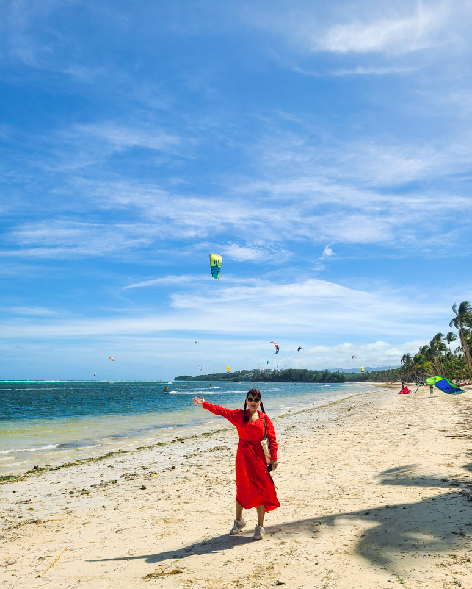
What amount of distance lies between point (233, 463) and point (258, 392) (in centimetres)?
752

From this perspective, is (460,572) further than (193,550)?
No

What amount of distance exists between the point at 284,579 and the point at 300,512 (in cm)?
217

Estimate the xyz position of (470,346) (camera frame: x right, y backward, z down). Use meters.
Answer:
(36.13, -55.62, 8.04)

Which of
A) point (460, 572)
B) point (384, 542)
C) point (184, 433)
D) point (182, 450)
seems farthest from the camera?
point (184, 433)

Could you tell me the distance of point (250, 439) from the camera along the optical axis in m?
5.14

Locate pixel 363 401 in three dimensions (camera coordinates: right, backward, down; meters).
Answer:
(15.82, -44.75, 13.28)

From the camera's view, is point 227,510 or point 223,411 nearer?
point 223,411

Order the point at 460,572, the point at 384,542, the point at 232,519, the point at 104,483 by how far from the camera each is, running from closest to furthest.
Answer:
1. the point at 460,572
2. the point at 384,542
3. the point at 232,519
4. the point at 104,483

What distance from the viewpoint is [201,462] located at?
11.9 metres

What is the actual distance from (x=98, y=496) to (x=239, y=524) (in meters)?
4.93

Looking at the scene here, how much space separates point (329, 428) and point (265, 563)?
15.8 metres

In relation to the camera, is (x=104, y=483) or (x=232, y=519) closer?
(x=232, y=519)

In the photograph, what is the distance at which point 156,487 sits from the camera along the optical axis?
9039mm

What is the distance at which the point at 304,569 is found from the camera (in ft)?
13.9

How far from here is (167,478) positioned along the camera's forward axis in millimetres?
9898

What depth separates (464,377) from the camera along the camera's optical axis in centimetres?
6538

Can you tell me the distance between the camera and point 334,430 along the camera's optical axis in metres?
18.1

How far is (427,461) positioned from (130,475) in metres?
8.11

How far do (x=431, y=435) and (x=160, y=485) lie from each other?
967 cm

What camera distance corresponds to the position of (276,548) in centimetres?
480

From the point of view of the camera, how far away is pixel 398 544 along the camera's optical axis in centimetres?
457

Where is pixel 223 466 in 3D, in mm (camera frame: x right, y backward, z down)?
(-375, -11086, 5279)
